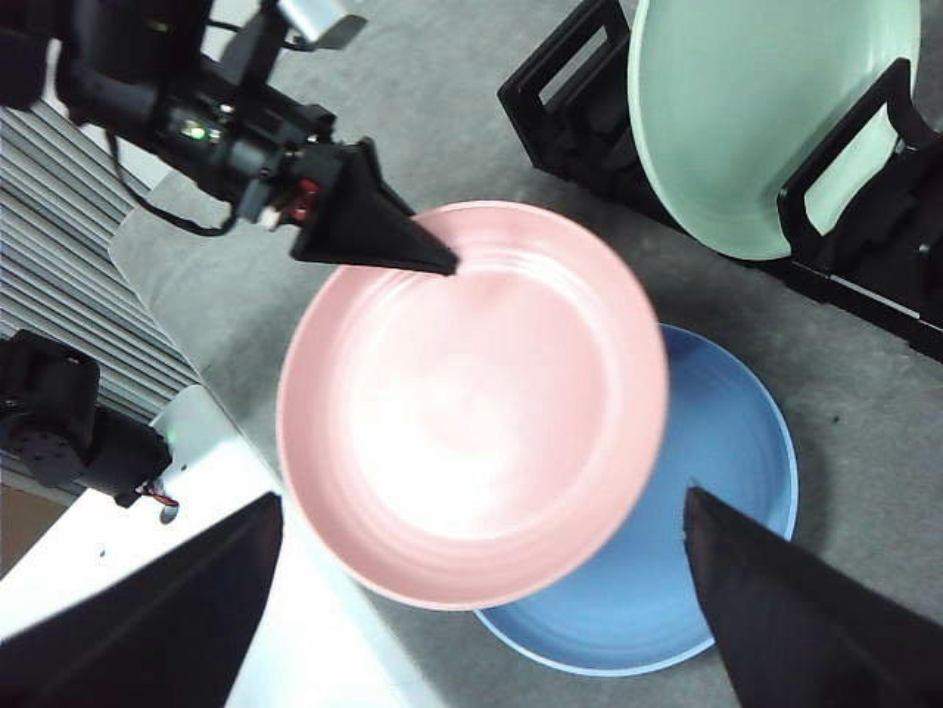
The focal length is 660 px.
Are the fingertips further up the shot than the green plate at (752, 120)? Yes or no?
No

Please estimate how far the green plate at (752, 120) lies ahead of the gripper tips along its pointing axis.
~29.3 centimeters

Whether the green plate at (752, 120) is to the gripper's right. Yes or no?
Yes

